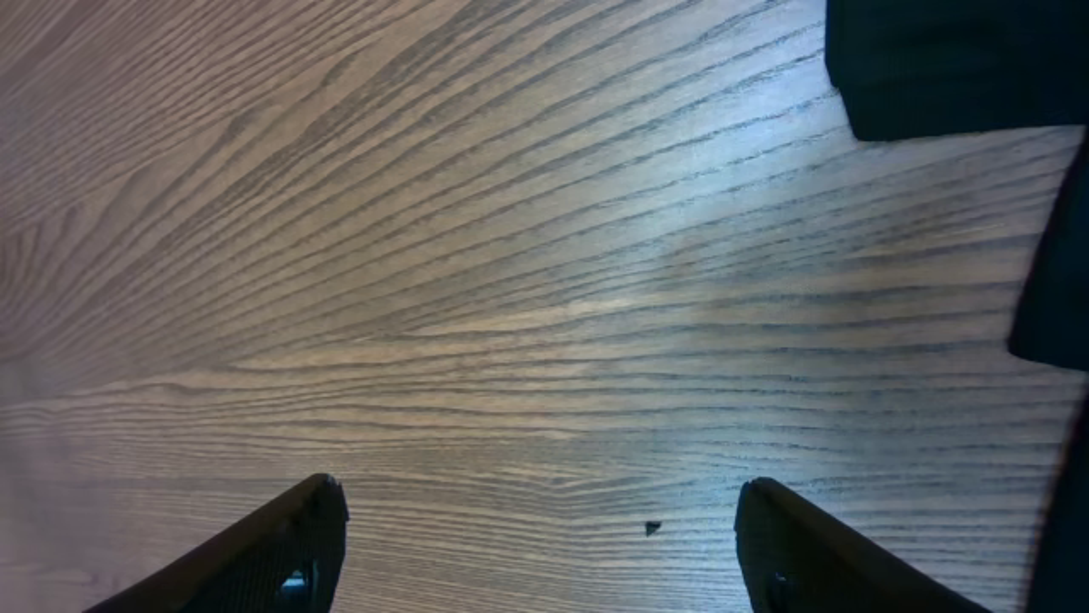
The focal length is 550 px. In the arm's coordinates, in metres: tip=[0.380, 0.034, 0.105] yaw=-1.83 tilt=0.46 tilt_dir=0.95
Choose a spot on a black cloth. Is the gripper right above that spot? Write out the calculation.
Black cloth: pixel (946, 67)
Spot straight below the gripper: (677, 325)
Gap right in the picture ≈ 0.065 m
Gap up in the picture ≈ 0.081 m
Picture right, in the arm's axes = (cos(yaw), sin(yaw)) = (cos(-1.83), sin(-1.83)) = (-0.256, -0.967)
Picture up, in the arm's axes = (-sin(yaw), cos(yaw)) = (0.967, -0.256)
Move = gap right × picture right + gap up × picture up = 0.065 × (-0.256, -0.967) + 0.081 × (0.967, -0.256) = (0.062, -0.084) m
Goal = tip + move = (0.380, 0.034) + (0.062, -0.084) = (0.442, -0.050) m
Distance to move = √(0.062² + (-0.084)²) = 0.104 m
Lined up (within 0.02 m)? 0.104 ≥ 0.02, so no
